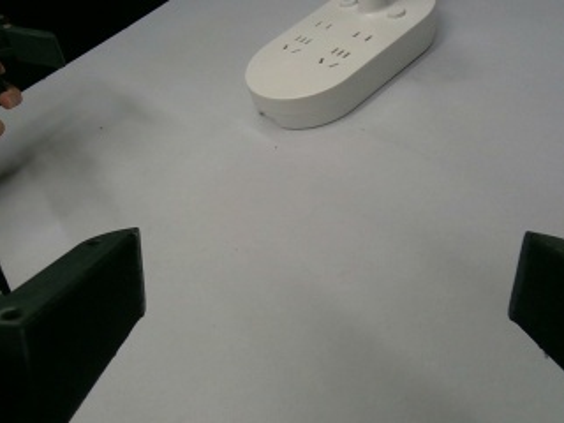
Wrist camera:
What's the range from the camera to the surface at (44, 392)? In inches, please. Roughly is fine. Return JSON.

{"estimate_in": 2}

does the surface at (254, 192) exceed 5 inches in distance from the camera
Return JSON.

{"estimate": true}

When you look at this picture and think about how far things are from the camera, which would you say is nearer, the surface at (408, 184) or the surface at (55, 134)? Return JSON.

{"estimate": "surface at (408, 184)"}

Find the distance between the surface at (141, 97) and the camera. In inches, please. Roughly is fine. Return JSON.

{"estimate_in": 16}

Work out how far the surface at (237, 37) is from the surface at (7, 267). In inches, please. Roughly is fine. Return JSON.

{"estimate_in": 12}

